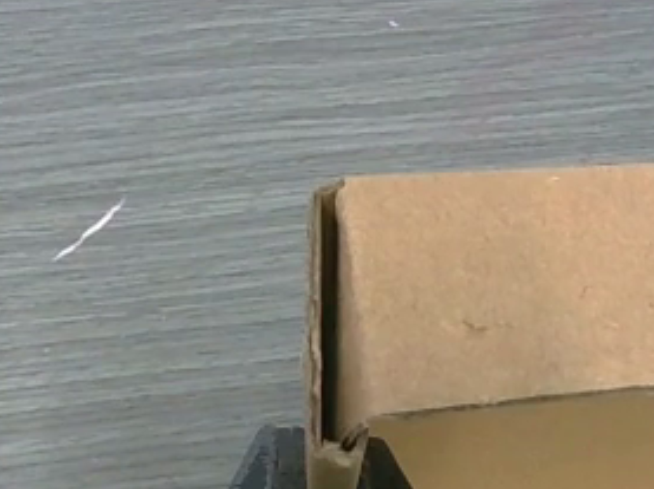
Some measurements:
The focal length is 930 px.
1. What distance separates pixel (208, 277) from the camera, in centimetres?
Close to 25.6 cm.
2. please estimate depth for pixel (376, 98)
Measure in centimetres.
Close to 28.4 cm.
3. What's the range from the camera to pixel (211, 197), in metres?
I'd say 0.267 m.
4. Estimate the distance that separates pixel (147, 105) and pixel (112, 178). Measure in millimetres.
It's about 26 mm.
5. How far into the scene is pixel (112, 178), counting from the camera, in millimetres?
269 mm from the camera.
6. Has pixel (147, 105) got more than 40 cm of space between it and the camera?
no
